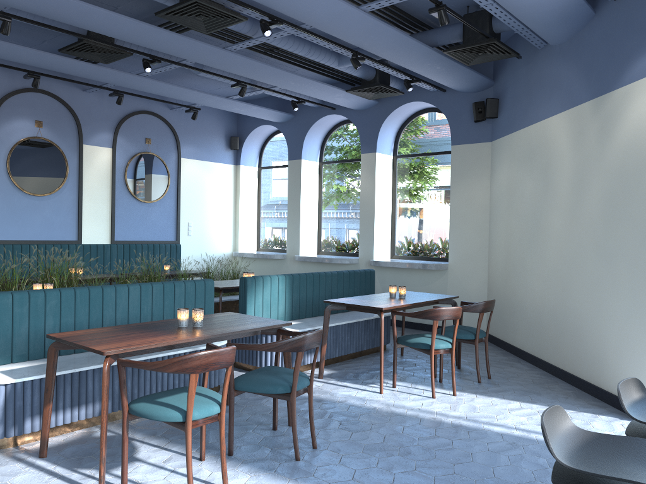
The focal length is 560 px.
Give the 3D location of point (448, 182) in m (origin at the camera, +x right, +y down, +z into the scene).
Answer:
(1.91, -0.91, 8.52)

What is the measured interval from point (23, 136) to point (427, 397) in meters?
6.64

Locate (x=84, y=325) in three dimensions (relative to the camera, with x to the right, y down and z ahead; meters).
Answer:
(-1.82, 0.64, 4.27)

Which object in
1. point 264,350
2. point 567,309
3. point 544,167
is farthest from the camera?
point 544,167

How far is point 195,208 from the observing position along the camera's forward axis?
33.5 feet

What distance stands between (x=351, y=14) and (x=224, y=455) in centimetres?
397

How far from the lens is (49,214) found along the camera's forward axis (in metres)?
8.23

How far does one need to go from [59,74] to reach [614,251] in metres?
7.72

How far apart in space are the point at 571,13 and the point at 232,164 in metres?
7.10

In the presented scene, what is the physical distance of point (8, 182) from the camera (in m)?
7.78

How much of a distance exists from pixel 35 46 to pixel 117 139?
5.78ft

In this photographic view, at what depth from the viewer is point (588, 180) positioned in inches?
203

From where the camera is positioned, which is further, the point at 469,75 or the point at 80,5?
the point at 469,75

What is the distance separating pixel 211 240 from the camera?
1049cm

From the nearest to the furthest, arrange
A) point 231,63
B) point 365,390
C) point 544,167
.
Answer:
1. point 365,390
2. point 544,167
3. point 231,63

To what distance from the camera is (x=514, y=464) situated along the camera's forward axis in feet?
11.3

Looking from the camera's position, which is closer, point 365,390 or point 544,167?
point 365,390

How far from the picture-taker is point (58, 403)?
147 inches

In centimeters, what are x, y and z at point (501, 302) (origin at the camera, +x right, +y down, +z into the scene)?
(226, 77, 711)

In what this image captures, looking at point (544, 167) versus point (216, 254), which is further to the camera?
point (216, 254)

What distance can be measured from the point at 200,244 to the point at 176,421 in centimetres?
763

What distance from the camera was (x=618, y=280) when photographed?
4675 mm

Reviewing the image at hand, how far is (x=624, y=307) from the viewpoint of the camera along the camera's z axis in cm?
459
